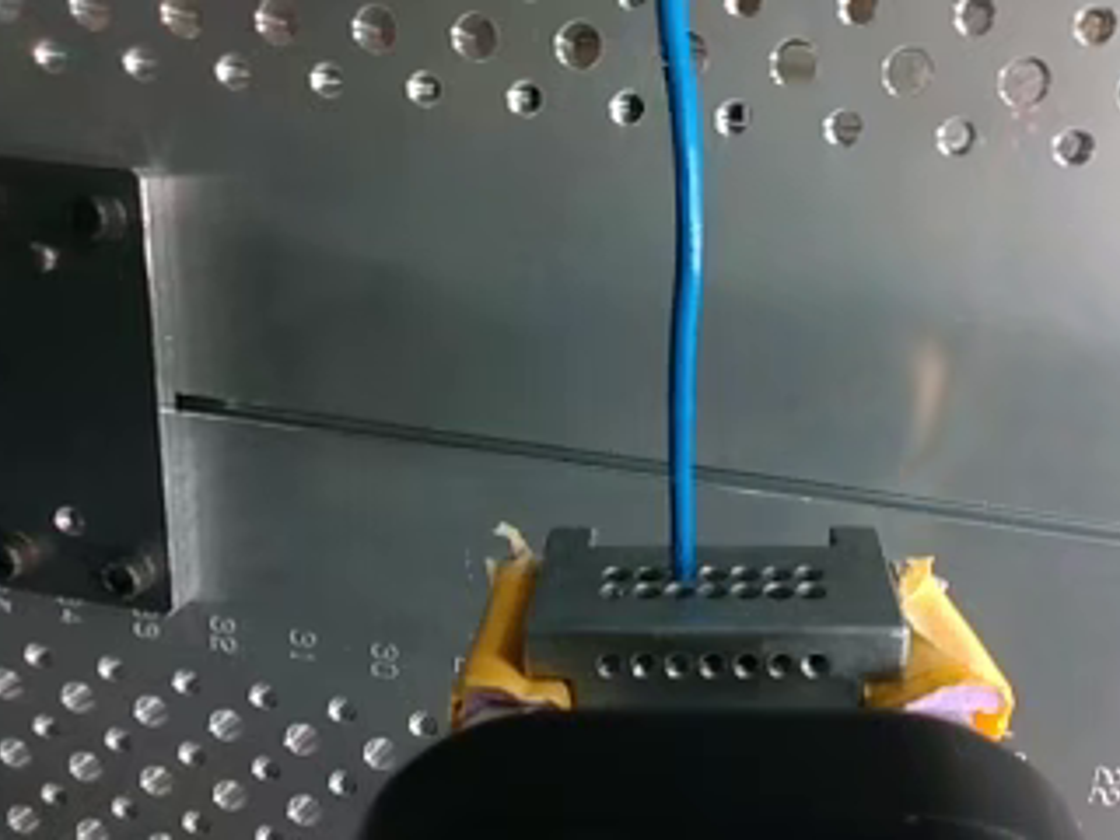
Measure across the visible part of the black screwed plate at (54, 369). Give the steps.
Actual span ≈ 9.7 cm
Opposite edges: (36, 163), (69, 596)
Span in pixels = √((69 − 36)² + (596 − 163)²) = 434 px
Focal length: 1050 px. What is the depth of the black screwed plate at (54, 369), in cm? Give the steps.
Distance = focal length × actual span / span in pixels = 1050 × 9.7 / 434 = 23.5 cm
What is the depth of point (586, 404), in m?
0.215
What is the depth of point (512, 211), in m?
0.206
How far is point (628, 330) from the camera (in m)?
0.209
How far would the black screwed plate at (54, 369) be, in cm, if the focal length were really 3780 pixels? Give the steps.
Distance = focal length × actual span / span in pixels = 3780 × 9.7 / 434 = 84.5 cm
